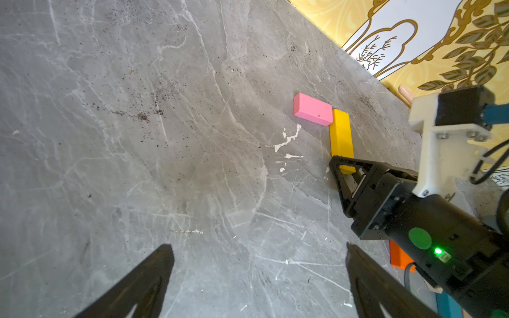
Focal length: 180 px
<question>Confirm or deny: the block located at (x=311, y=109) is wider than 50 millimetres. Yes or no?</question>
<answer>No.</answer>
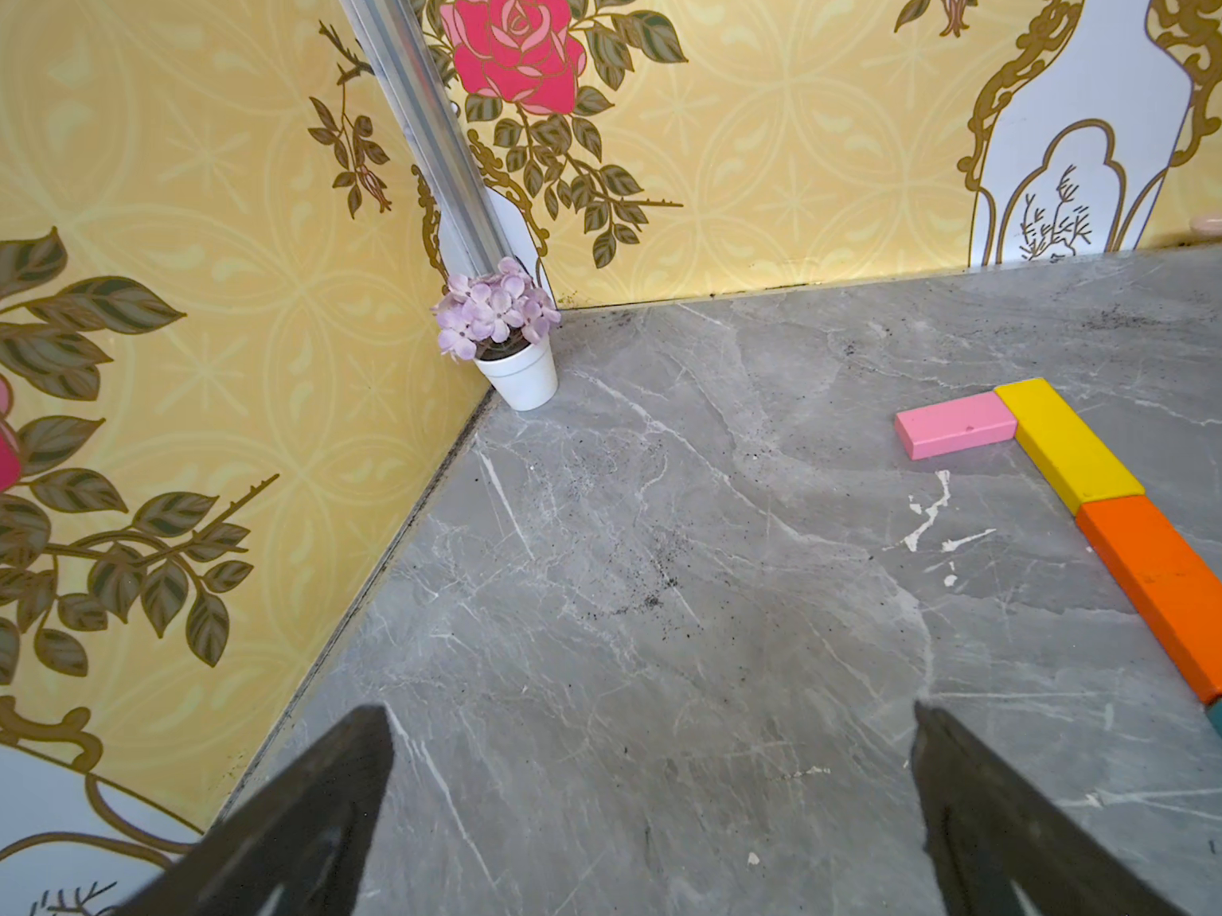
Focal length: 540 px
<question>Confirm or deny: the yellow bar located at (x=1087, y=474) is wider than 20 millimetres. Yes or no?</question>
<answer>Yes.</answer>
